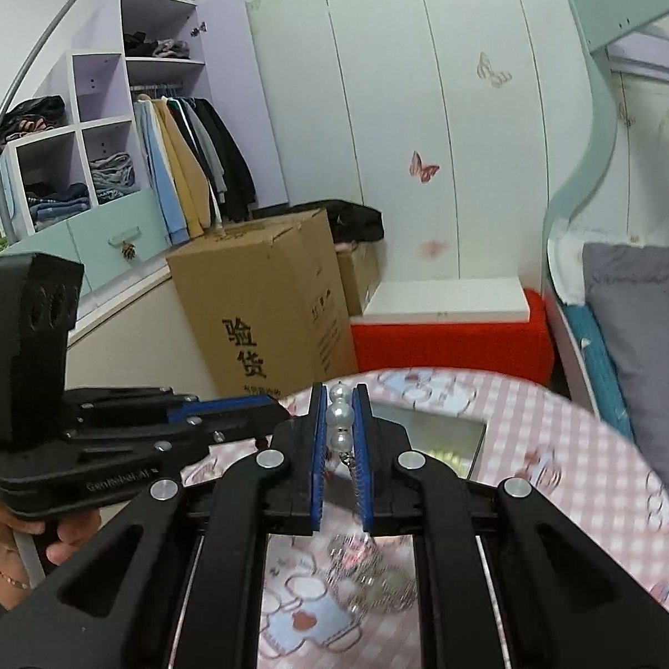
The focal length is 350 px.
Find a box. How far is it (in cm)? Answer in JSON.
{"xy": [258, 288], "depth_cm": 90.2}
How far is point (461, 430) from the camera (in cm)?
28.7
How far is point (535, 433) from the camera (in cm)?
30.9
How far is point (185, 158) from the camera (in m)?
1.07
